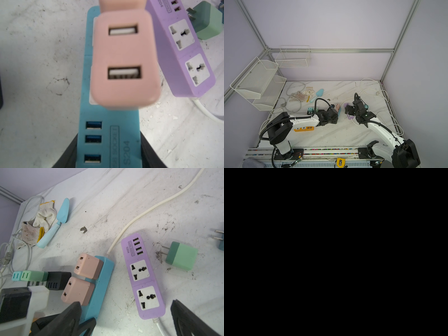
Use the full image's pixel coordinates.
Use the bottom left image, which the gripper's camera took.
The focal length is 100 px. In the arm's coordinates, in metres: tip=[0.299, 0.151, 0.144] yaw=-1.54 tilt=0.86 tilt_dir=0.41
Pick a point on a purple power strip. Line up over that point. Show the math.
Purple power strip: at (143, 277)
Spot straight below the gripper: (144, 295)
Gap right in the image: about 0.001 m
Gap up in the image: about 0.030 m
Image right, in the arm's axes = (cos(yaw), sin(yaw)) = (cos(-1.54), sin(-1.54)) = (0.031, -1.000)
Image up, in the arm's axes = (-sin(yaw), cos(yaw)) = (1.000, 0.031)
Move = gap right * image right + gap up * image up = 0.001 * (0.031, -1.000) + 0.030 * (1.000, 0.031) = (0.030, 0.000) m
Goal = tip + move = (0.299, 0.151) + (0.030, 0.000) = (0.329, 0.151) m
Distance to move = sqrt(0.030^2 + 0.000^2) = 0.030 m
Lined up before the move (within 0.02 m)? 0.030 >= 0.02, so no
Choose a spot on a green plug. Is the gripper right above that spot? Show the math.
Green plug: at (182, 257)
Spot straight below the gripper: (144, 295)
Gap right in the image: about 0.073 m
Gap up in the image: about 0.063 m
Image right, in the arm's axes = (cos(yaw), sin(yaw)) = (cos(-1.54), sin(-1.54)) = (0.031, -1.000)
Image up, in the arm's axes = (-sin(yaw), cos(yaw)) = (1.000, 0.031)
Move = gap right * image right + gap up * image up = 0.073 * (0.031, -1.000) + 0.063 * (1.000, 0.031) = (0.065, -0.071) m
Goal = tip + move = (0.299, 0.151) + (0.065, -0.071) = (0.364, 0.080) m
Distance to move = sqrt(0.065^2 + (-0.071)^2) = 0.096 m
Lined up (within 0.02 m)? 0.096 >= 0.02, so no
